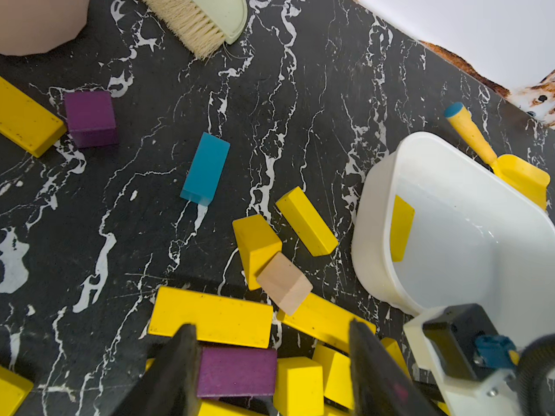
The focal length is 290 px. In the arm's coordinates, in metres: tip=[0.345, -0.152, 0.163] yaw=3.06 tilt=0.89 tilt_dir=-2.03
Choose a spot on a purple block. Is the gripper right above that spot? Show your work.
Purple block: pixel (90, 113)
Going straight down, the gripper lands at: (198, 308)
Error right in the picture ≈ -0.089 m
Error up in the picture ≈ 0.124 m
Picture right, in the arm's axes = (cos(yaw), sin(yaw)) = (cos(3.06), sin(3.06)) = (-0.997, 0.082)
Picture up, in the arm's axes = (-sin(yaw), cos(yaw)) = (-0.082, -0.997)
Move = error right · picture right + error up · picture up = -0.089 · (-0.997, 0.082) + 0.124 · (-0.082, -0.997) = (0.079, -0.131) m
Target = tip + move = (0.345, -0.152) + (0.079, -0.131) = (0.424, -0.283) m
Distance to move = √(0.079² + (-0.131)²) = 0.153 m
Lined up (within 0.02 m)? 0.153 ≥ 0.02, so no
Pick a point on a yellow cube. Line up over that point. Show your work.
Yellow cube: pixel (299, 391)
Going straight down, the gripper lands at: (198, 308)
Error right in the picture ≈ 0.074 m
Error up in the picture ≈ -0.054 m
Picture right, in the arm's axes = (cos(yaw), sin(yaw)) = (cos(3.06), sin(3.06)) = (-0.997, 0.082)
Picture up, in the arm's axes = (-sin(yaw), cos(yaw)) = (-0.082, -0.997)
Move = error right · picture right + error up · picture up = 0.074 · (-0.997, 0.082) + (-0.054) · (-0.082, -0.997) = (-0.069, 0.060) m
Target = tip + move = (0.345, -0.152) + (-0.069, 0.060) = (0.276, -0.092) m
Distance to move = √((-0.069)² + 0.060²) = 0.091 m
Lined up before moving (within 0.02 m)? 0.091 ≥ 0.02, so no
